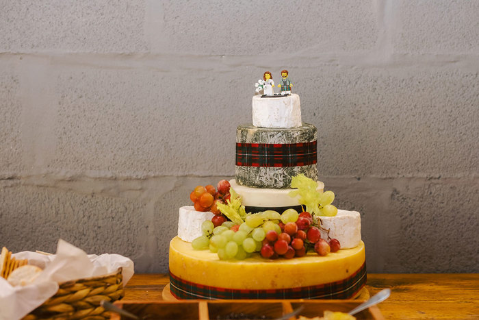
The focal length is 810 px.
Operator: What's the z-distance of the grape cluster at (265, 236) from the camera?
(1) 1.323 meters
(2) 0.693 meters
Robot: (1)
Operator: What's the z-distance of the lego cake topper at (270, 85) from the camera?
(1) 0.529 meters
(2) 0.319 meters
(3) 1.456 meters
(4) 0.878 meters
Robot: (3)
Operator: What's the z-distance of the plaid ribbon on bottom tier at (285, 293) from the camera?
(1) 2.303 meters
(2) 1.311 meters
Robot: (2)
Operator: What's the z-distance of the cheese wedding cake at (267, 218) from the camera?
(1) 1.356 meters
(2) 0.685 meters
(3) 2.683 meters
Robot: (1)
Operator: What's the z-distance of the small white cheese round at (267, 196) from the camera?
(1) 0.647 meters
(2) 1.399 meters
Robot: (2)
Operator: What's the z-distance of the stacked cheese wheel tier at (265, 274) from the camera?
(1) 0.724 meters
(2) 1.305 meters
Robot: (2)
